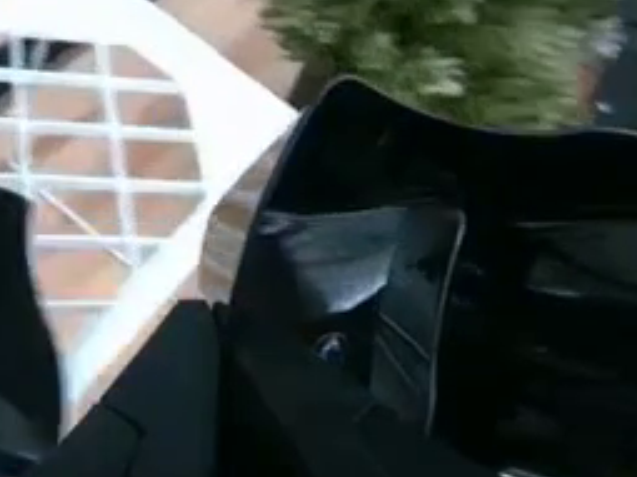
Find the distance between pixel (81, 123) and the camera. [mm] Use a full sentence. Relative to the camera, pixel (81, 123) sits at a depth of 306 mm.
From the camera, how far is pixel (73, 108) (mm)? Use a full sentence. The depth of pixel (73, 108) is 314 mm.
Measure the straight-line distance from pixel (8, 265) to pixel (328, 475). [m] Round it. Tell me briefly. Straight-line distance, pixel (8, 265) to pixel (328, 475): 0.18 m.
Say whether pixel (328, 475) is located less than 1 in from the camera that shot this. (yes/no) no
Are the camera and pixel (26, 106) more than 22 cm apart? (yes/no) yes
